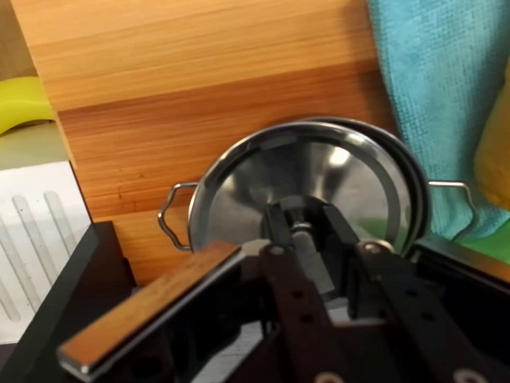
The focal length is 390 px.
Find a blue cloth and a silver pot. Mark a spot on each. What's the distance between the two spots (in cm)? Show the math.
Blue cloth: pixel (445, 39), depth ≈ 15.8 cm
Silver pot: pixel (329, 158), depth ≈ 17.0 cm
Difference in the image plane ≈ 6.5 cm
Depth difference = 17.0 - 15.8 = 1.2 cm
Distance = √(difference in the image plane² + depth difference²) = √(6.5² + 1.2²) = 6.6 cm
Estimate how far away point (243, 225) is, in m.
0.184
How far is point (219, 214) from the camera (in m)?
0.184
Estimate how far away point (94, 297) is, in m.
0.185
